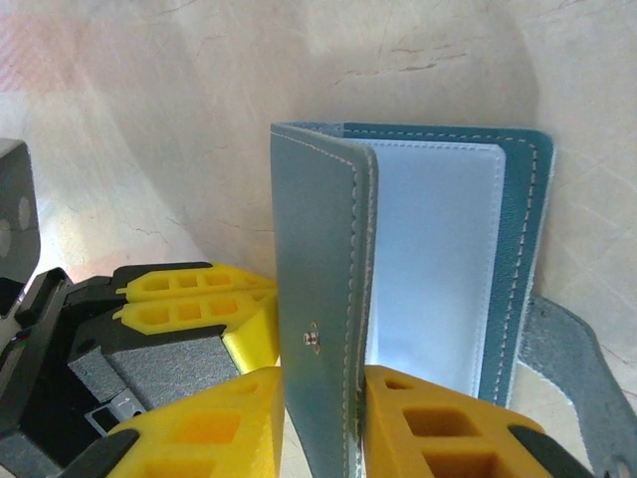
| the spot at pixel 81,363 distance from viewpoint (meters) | 0.119 |
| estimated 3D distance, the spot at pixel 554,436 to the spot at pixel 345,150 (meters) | 0.102 |
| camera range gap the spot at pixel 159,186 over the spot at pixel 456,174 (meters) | 0.106 |
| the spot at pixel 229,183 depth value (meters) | 0.169 |
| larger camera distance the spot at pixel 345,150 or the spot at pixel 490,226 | spot at pixel 490,226 |
